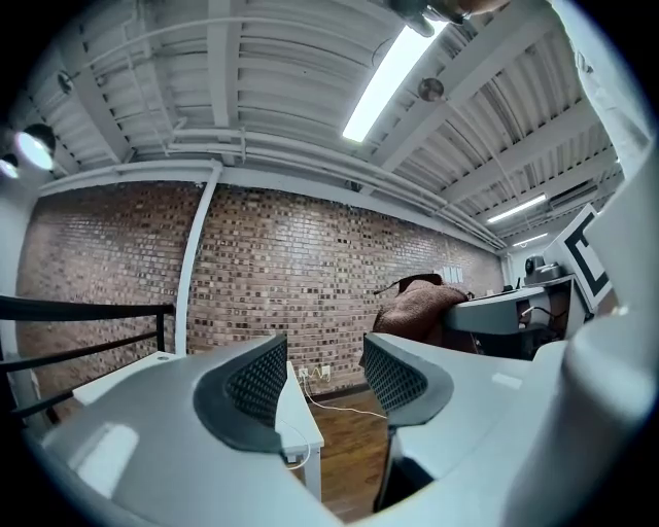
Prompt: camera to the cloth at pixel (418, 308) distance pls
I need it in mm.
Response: Roughly 144 millimeters from the viewpoint.

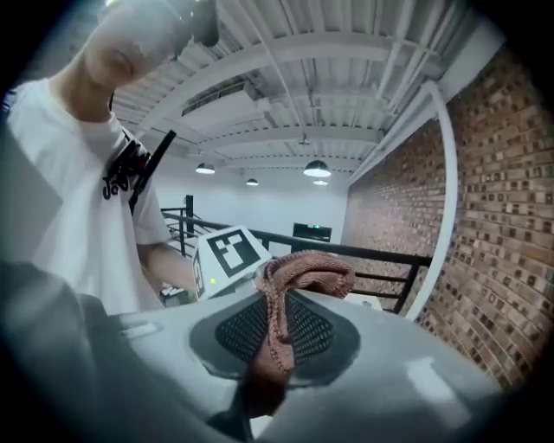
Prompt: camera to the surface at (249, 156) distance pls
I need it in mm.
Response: Roughly 4610 millimeters from the viewpoint.

